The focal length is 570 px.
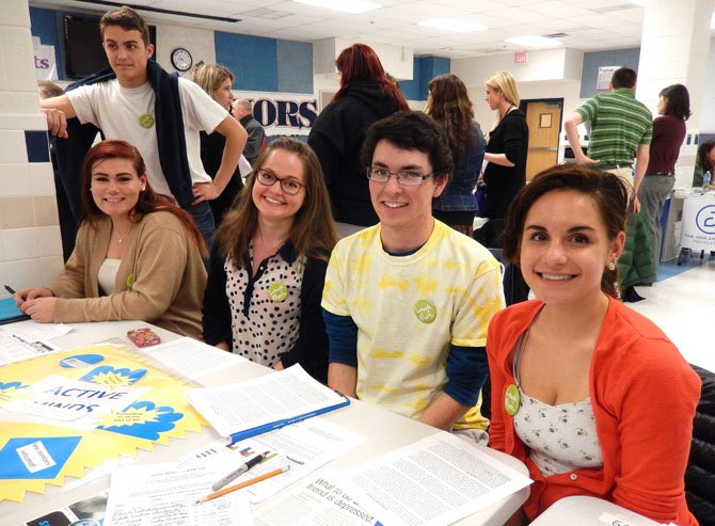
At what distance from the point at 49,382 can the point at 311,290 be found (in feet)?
2.52

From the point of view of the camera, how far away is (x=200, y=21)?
7816 mm

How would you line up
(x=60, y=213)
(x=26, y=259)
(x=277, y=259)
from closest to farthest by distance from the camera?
(x=277, y=259) < (x=26, y=259) < (x=60, y=213)

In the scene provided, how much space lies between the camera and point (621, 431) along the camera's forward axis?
1.05m

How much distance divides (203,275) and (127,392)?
84cm

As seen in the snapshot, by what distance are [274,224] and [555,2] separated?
20.8 feet

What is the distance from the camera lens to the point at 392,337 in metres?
1.49

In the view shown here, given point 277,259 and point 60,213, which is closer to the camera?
point 277,259

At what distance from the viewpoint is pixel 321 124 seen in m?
2.46

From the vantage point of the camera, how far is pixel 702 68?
228 inches

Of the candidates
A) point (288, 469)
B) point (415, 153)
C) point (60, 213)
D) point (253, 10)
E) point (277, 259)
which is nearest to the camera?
point (288, 469)

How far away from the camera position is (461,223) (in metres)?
3.26

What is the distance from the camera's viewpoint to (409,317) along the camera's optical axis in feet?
4.83

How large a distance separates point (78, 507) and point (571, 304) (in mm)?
986

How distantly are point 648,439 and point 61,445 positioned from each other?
1099 millimetres

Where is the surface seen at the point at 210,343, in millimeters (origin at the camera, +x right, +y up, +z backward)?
(-510, -278, -1968)

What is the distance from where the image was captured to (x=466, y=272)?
1424mm

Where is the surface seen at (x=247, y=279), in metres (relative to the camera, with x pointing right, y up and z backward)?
(-0.36, -0.05, -1.86)

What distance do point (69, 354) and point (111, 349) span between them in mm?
105

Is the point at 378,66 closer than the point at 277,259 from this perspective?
No

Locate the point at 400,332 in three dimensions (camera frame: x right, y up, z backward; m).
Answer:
(0.11, -0.18, -1.48)

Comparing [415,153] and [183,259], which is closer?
[415,153]

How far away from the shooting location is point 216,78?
3.29 m
